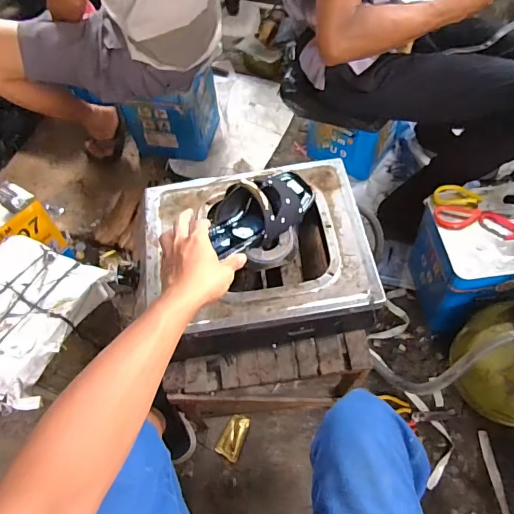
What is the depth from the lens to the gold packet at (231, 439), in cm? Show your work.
Edges: (245, 415), (223, 459)
Physical size across the line of sight: about 11.0 cm
Size in the image = sqrt((245 - 223)^2 + (459 - 415)^2) = 49 px
Focal length: about 420 px
Distance = focal length * physical size / size in the image = 420 * 11.0 / 49 = 94.3 cm
